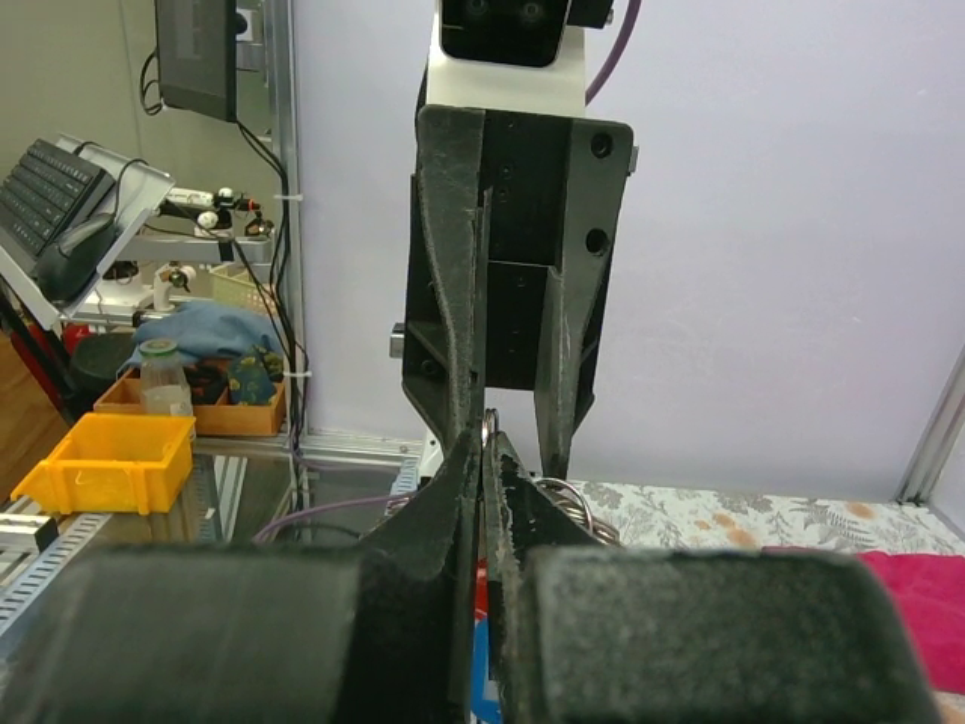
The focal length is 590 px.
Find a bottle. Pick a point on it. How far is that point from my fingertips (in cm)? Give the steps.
Where the fingertips would meet: at (485, 442), depth ≈ 14.9 cm
Bottle: at (166, 392), depth ≈ 81.3 cm
Ahead = object depth - fingertip depth = 81.3 - 14.9 = 66.4 cm
Right of the fingertips ≈ -44.5 cm
Down from the fingertips ≈ 1.5 cm
Total distance = √(ahead² + right² + down²) = √(66.4² + (-44.5)² + 1.5²) = 79.9 cm
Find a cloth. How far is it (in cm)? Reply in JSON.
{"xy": [208, 331], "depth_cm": 103.9}
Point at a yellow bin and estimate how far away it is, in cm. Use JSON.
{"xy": [118, 463], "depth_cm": 69.6}
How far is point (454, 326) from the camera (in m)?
0.18
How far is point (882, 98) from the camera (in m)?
0.74
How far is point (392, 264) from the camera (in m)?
0.84
